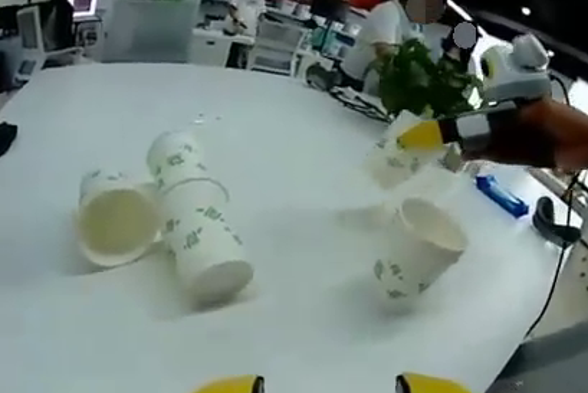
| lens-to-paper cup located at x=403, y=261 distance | 26 centimetres. |
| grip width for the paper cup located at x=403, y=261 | 6 centimetres. |
